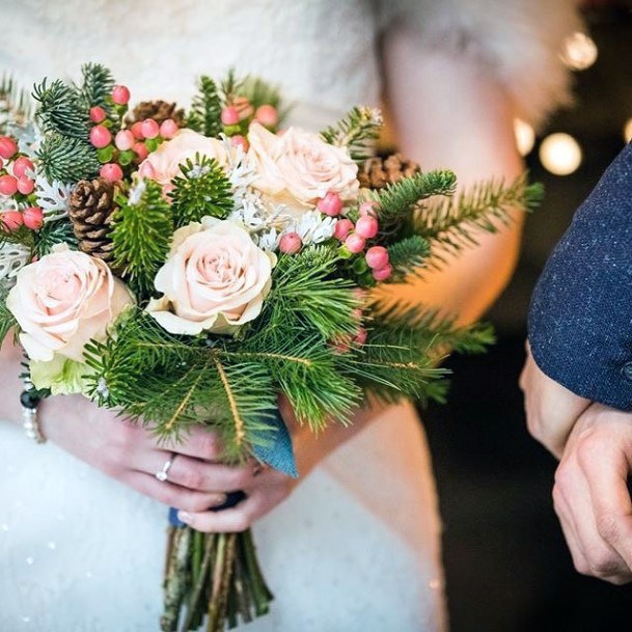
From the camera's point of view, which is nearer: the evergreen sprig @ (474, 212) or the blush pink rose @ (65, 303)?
The blush pink rose
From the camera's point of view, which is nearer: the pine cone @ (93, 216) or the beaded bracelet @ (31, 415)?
The pine cone
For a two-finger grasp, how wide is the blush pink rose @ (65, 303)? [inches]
3.0 in
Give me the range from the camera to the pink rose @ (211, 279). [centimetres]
89.4 cm
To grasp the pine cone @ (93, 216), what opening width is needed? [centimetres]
3.1 cm
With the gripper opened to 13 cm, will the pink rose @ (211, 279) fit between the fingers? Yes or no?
Yes
